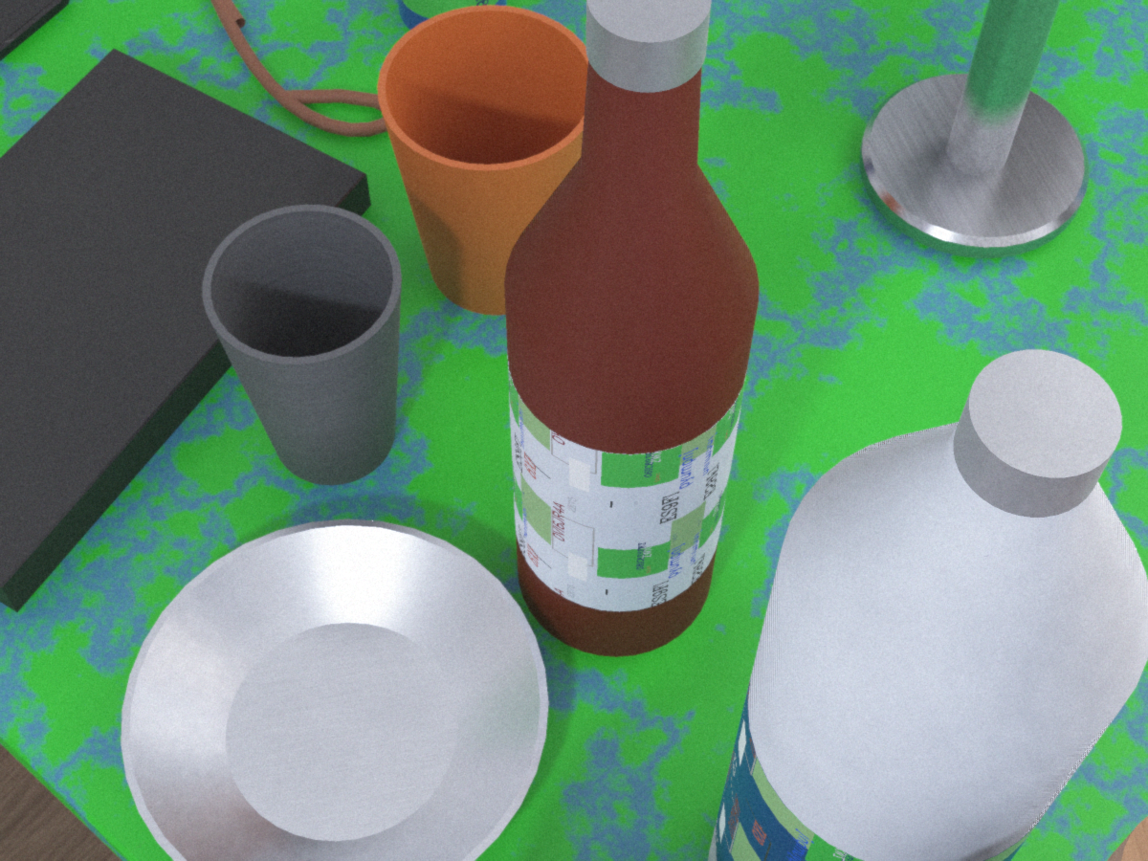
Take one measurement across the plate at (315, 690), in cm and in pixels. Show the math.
Actual span ≈ 15.1 cm
Edges: (126, 690), (546, 690)
Apparent span = 546 - 126 = 420 px
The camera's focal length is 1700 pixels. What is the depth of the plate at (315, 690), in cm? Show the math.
Distance from the camera = focal length × actual span / apparent span = 1700 × 15.1 / 420 = 61.1 cm
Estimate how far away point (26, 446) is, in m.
0.666
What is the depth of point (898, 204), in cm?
74.4
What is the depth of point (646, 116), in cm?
42.3
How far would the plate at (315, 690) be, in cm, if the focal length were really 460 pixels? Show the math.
Distance from the camera = focal length × actual span / apparent span = 460 × 15.1 / 420 = 16.5 cm
